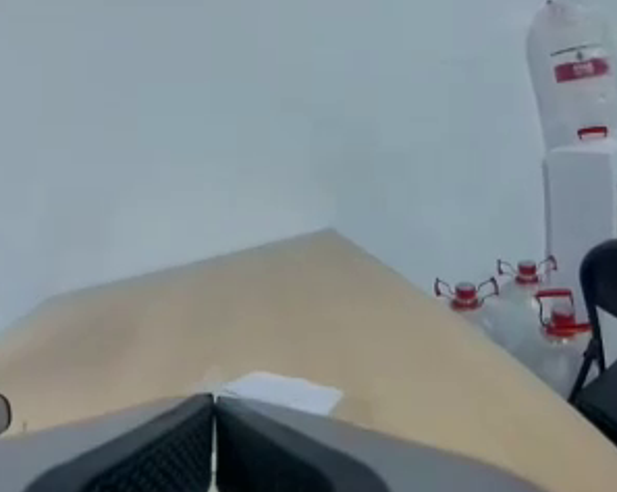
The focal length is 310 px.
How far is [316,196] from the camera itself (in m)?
0.95

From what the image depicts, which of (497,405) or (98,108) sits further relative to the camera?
(98,108)

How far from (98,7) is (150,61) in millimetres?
274

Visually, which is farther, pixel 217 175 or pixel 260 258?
pixel 217 175

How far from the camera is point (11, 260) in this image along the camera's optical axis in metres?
0.80

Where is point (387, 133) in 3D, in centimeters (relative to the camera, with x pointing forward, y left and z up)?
(94.8, -24.8, 33.7)

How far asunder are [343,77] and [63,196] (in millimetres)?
955

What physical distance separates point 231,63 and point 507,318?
3.488 ft

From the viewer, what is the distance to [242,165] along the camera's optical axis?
0.89 meters

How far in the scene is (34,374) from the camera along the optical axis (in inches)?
14.86

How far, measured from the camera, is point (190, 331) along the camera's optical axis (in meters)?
0.48

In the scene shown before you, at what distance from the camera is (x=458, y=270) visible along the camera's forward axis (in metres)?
1.09

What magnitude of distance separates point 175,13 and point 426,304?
992mm

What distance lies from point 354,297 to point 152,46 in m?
0.89

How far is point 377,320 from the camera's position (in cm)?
42.6

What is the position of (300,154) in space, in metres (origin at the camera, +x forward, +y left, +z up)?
(0.913, 0.019, 0.269)

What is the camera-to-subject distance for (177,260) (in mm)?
912

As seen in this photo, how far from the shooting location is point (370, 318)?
434 millimetres

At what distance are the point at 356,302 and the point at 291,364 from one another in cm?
16.4

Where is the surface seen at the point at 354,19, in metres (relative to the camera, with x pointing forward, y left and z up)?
(0.854, -0.169, 0.678)

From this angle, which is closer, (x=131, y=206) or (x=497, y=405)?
(x=497, y=405)
